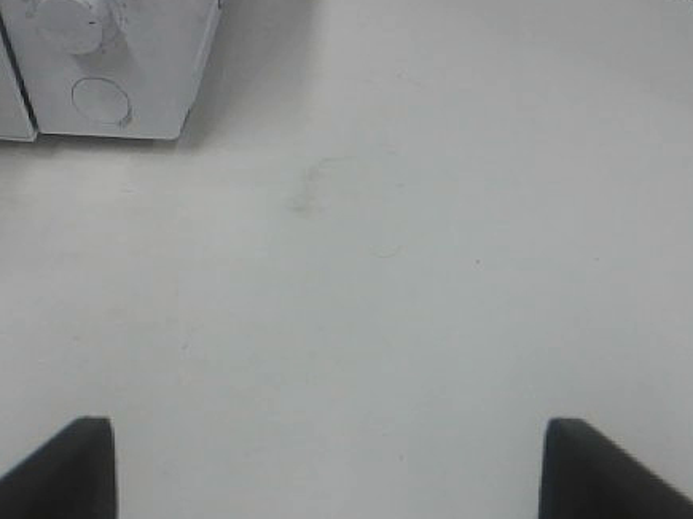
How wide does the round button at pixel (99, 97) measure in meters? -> Approximately 0.036 meters.
